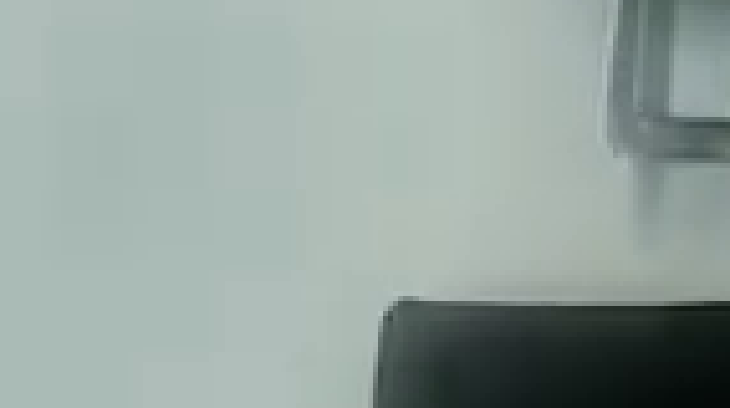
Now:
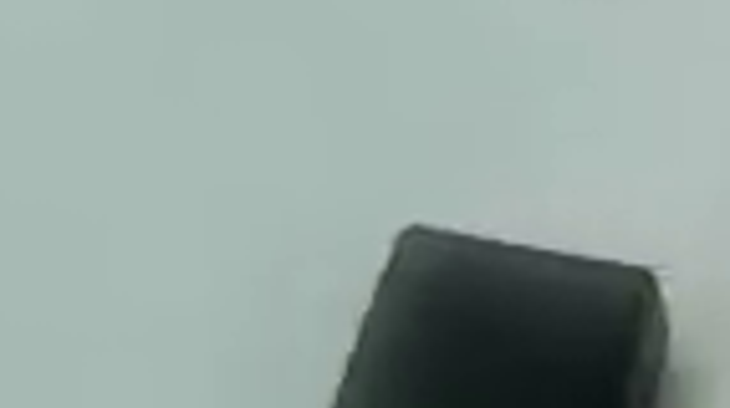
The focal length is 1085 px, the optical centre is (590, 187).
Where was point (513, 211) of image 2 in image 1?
[469, 208]
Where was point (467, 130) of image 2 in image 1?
[346, 104]
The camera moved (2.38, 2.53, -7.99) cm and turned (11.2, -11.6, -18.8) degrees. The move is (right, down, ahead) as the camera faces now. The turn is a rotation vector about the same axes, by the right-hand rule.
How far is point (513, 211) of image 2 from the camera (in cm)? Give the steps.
Match in image 1: (469, 208)
Lens distortion: small
Corrected for the turn = (469, 208) rotated by (-11.2, 11.6, 18.8) degrees = (650, 415)
Shift in y = 415 - 211 = 204 px
Pixels from centre = 415 - 187 = 228 px
Depth = (focal length * move down - pixels from centre * move ahead) / shift = (1085 * 2.53 - 228 * (-7.99)) / 204 = (2745.05 - (-1821.72)) / 204 = 4566.77 / 204 = 22.4 cm
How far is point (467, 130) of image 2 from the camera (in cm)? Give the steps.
Match in image 1: (346, 104)
Lens distortion: small
Corrected for the turn = (346, 104) rotated by (-11.2, 11.6, 18.8) degrees = (571, 276)
Shift in y = 276 - 130 = 146 px
Pixels from centre = 276 - 187 = 89 px
Depth = (focal length * move down - pixels from centre * move ahead) / shift = (1085 * 2.53 - 89 * (-7.99)) / 146 = (2745.05 - (-711.11)) / 146 = 3456.16 / 146 = 23.7 cm
